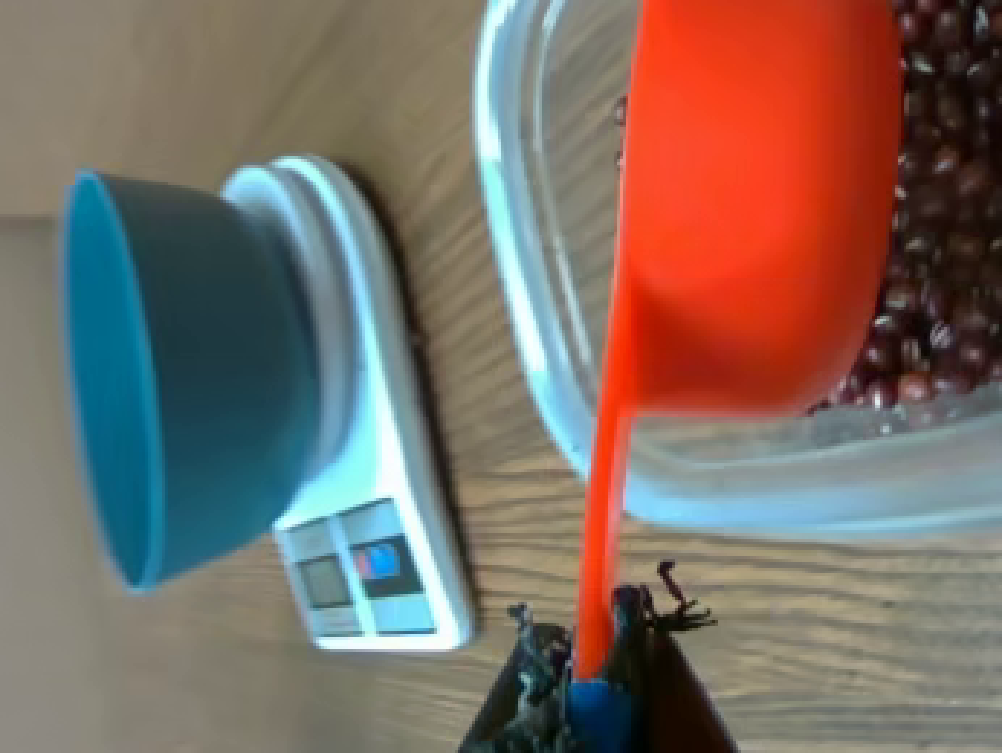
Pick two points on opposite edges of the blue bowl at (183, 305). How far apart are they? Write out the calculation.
Physical size ≈ 13.7 cm
Edges: (168, 188), (217, 558)
Size in the image = √((217 − 168)² + (558 − 188)²) = 373 px
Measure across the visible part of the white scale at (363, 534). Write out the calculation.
Physical size ≈ 21.1 cm
Edges: (281, 160), (390, 649)
Size in the image = √((390 − 281)² + (649 − 160)²) = 501 px
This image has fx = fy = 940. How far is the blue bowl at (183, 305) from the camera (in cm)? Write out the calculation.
Distance = focal length × physical size / size in the image = 940 × 13.7 / 373 = 34.5 cm
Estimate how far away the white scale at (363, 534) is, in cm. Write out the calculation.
Distance = focal length × physical size / size in the image = 940 × 21.1 / 501 = 39.6 cm
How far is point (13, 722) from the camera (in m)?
0.97
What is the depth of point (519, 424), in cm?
32.8
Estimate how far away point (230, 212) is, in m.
0.36
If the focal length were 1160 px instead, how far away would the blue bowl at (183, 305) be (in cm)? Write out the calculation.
Distance = focal length × physical size / size in the image = 1160 × 13.7 / 373 = 42.6 cm
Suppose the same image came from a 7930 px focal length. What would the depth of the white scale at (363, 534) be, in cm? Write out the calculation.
Distance = focal length × physical size / size in the image = 7930 × 21.1 / 501 = 334.0 cm
